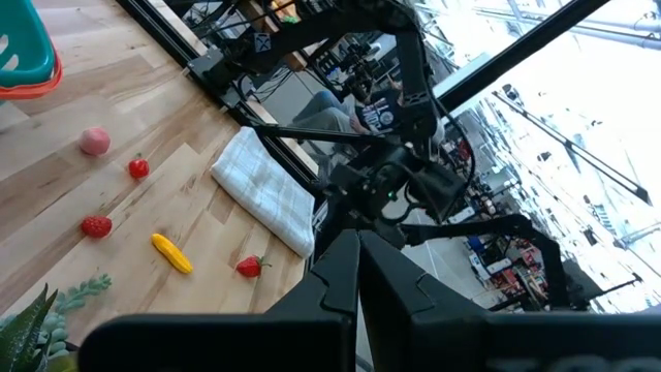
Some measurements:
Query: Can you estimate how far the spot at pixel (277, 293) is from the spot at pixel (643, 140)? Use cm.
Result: 466.0 centimetres
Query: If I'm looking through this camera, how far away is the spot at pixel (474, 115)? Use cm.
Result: 488.1 centimetres
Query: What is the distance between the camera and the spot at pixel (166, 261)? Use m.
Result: 0.418 metres
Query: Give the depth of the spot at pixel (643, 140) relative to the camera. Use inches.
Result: 141.1 inches
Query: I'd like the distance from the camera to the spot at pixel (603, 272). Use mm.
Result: 3752 millimetres
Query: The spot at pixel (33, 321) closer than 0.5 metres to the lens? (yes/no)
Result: Yes
